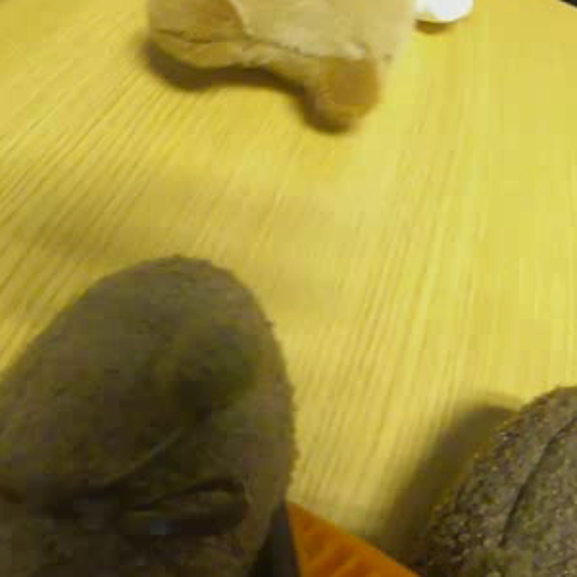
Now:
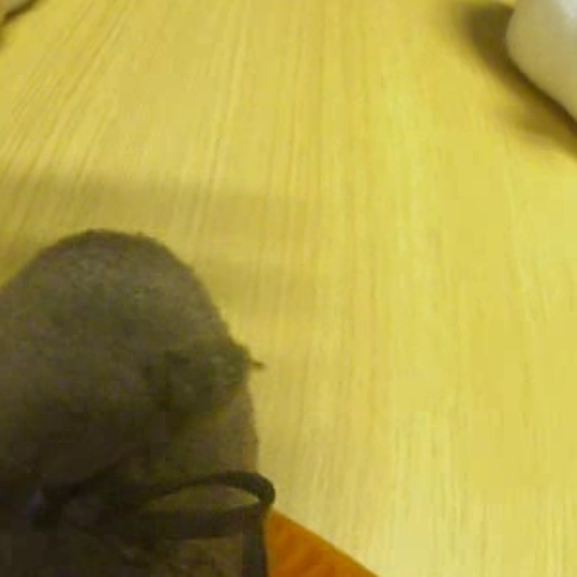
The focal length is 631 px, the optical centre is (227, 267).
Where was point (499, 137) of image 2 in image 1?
out of view
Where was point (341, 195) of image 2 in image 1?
out of view
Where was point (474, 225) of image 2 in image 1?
out of view
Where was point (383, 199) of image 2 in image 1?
out of view
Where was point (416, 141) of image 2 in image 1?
out of view
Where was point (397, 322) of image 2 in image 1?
out of view
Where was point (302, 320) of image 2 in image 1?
out of view
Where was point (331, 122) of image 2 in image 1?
out of view
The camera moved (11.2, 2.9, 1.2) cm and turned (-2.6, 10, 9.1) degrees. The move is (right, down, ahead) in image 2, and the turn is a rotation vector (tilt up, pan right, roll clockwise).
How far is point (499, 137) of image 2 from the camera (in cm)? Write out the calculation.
Same point in image 1: out of view, so can't triangulate
Depth ≈ 30.1 cm
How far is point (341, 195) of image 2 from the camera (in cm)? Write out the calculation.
Same point in image 1: out of view, so can't triangulate
Depth ≈ 25.6 cm
